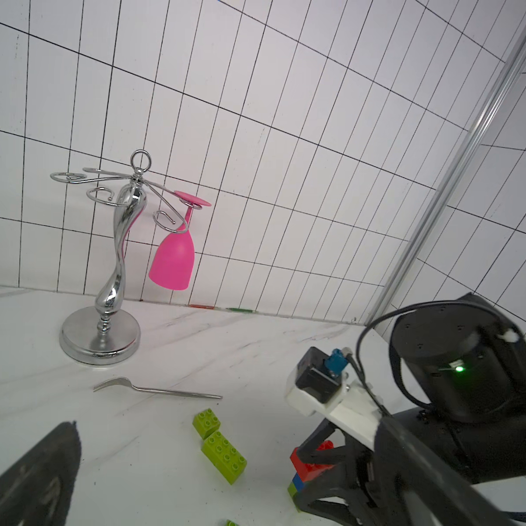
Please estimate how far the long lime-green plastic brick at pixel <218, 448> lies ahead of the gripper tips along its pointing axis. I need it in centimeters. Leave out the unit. 21.1
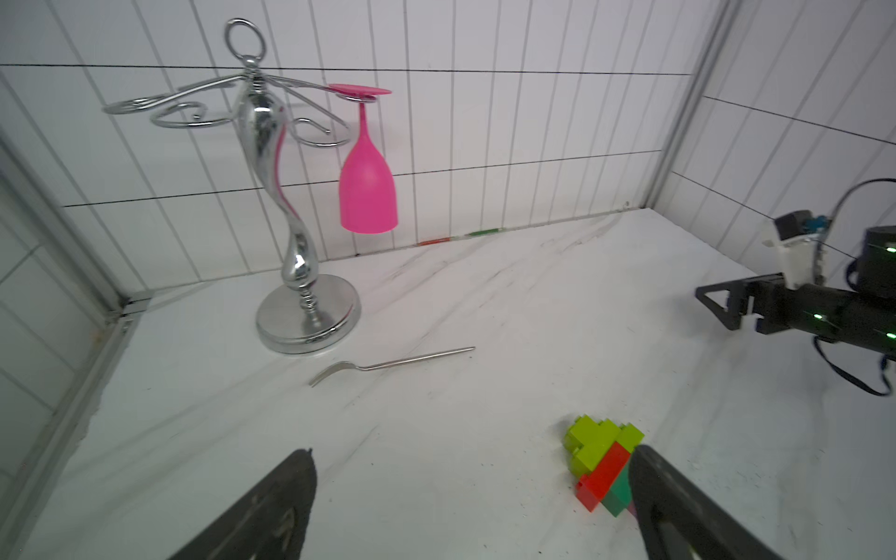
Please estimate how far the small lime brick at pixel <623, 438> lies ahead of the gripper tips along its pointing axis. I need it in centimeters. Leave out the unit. 16.9
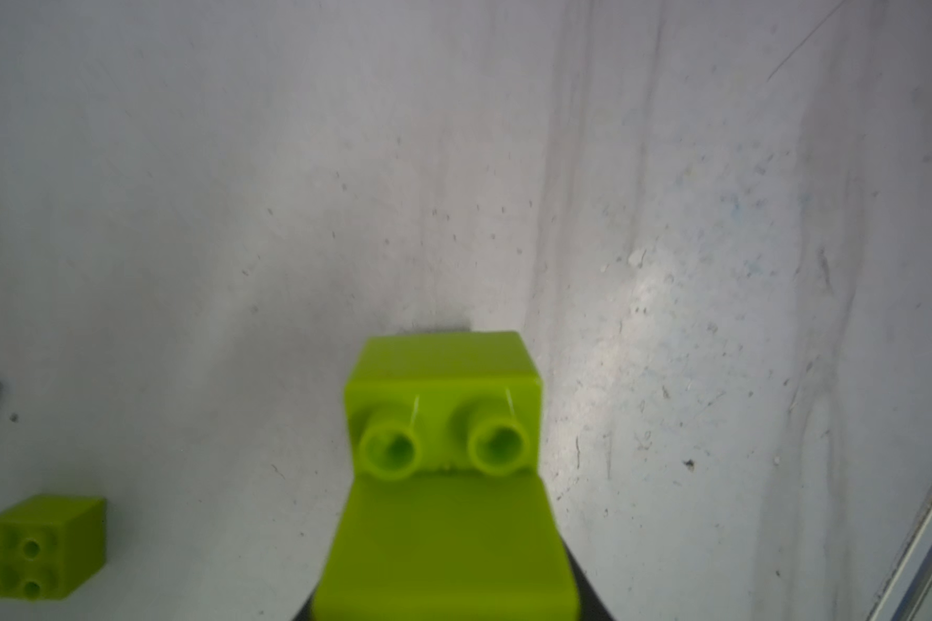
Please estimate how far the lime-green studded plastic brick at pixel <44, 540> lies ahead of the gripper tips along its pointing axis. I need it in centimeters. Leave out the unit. 2.7
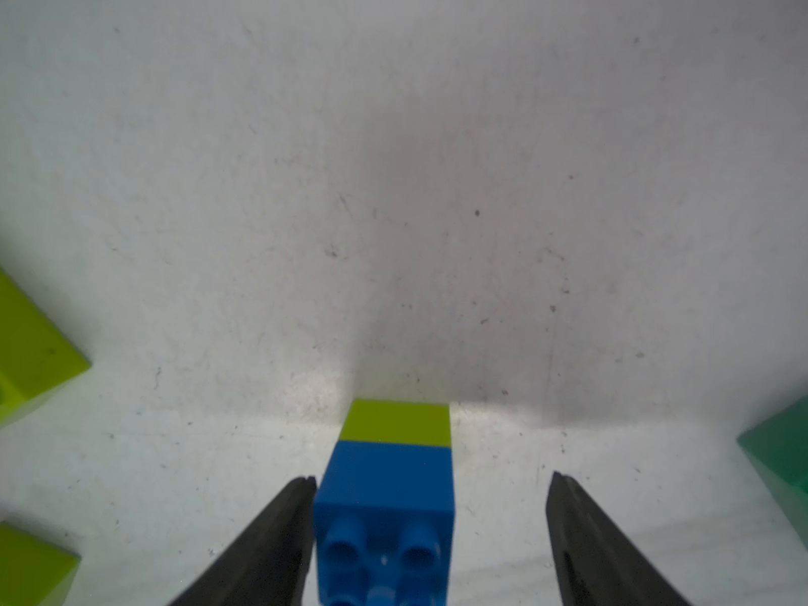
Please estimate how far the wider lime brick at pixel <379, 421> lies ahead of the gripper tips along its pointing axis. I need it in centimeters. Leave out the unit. 1.3
